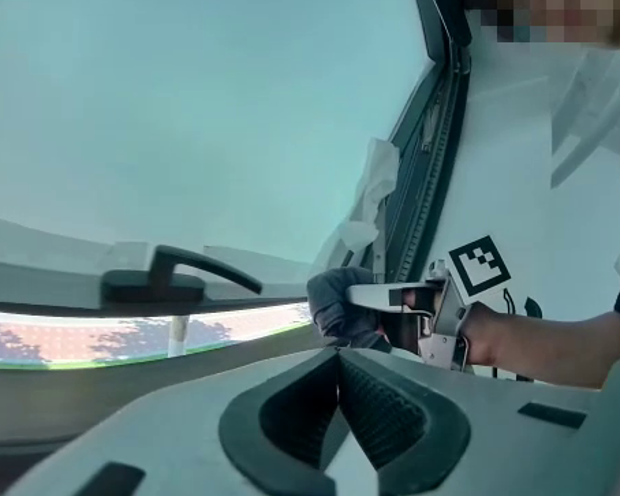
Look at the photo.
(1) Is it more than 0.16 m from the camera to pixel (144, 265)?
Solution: Yes.
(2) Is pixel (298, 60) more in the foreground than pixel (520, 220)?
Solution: Yes.
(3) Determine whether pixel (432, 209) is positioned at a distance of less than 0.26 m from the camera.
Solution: No.
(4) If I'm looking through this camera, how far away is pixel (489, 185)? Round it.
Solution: Around 0.38 m.
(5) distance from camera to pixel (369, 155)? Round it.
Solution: Around 0.43 m.
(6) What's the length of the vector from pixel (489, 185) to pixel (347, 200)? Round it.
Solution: Around 0.36 m.
